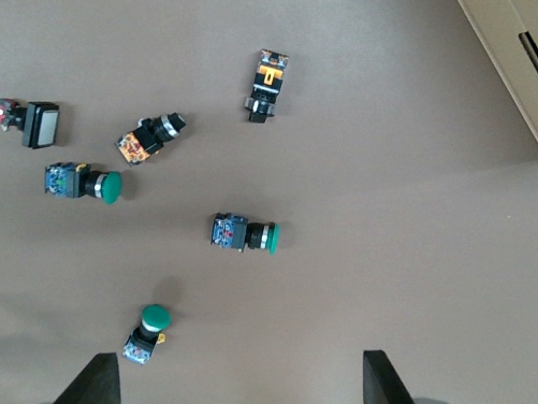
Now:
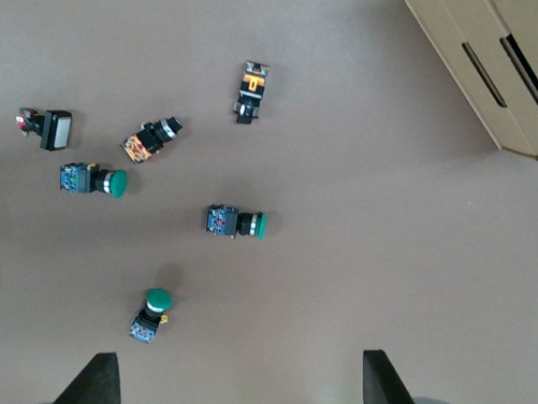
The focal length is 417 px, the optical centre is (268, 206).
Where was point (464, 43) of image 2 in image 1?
[522, 33]
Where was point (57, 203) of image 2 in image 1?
[42, 208]
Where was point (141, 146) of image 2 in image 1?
[138, 146]
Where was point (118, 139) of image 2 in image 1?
[112, 136]
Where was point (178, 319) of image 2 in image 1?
[177, 338]
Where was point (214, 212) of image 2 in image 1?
[220, 222]
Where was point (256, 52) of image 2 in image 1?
[272, 39]
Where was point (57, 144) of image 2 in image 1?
[41, 141]
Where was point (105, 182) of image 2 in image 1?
[97, 185]
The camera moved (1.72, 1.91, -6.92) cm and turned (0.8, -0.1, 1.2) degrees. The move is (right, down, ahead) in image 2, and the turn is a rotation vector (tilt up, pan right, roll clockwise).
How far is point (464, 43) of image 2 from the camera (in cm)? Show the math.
Same point in image 1: (522, 33)
Lens distortion: small
Corrected for the turn = (522, 33) rotated by (-0.8, 0.1, -1.2) degrees = (518, 34)
Parallax in x = 518 - 464 = 54 px
Pixels from centre = 518 - 268 = 250 px
Depth = (focal length × move right - pixels from centre × move ahead) / parallax = (417 × 1.72 - 250 × (-6.92)) / 54 = (717.24 - (-1730)) / 54 = 2447.24 / 54 = 45.3 cm
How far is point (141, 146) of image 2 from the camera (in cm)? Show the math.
Same point in image 1: (138, 146)
Lens distortion: small
Corrected for the turn = (138, 146) rotated by (-0.8, 0.1, -1.2) degrees = (138, 155)
Parallax in y = 155 - 146 = 9 px, too small to triangulate
Depth by eye ≈ 53.1 cm
